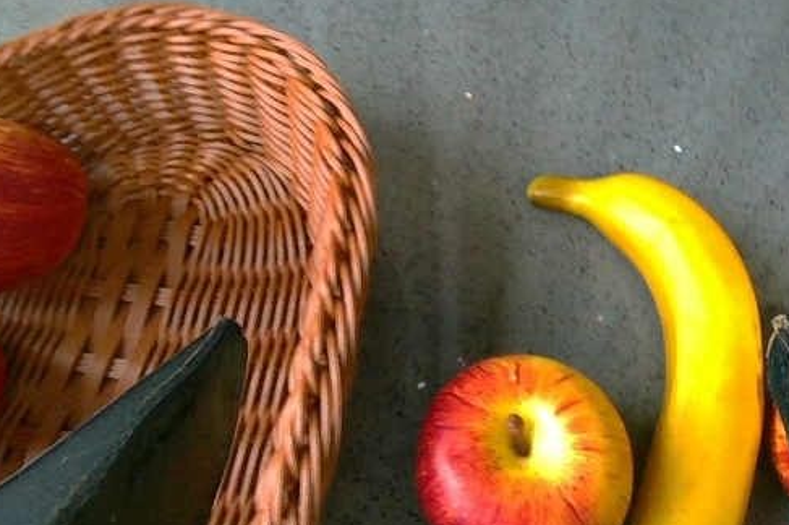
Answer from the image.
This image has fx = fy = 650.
### With only rightward moves allowed in the camera's view, which of the apple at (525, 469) or the banana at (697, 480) should be moved to close the gap between them?
the apple

### Which direction word would mislead someone about where the banana is relative to the apple, right or left?
left

### After turning this image 90 degrees to the right, is the wicker basket at (219, 141) in the top or bottom half?
top

### Suppose another picture is butted against this photo's right edge. Is the wicker basket at (219, 141) nearer that shared border than the opposite edge?
no

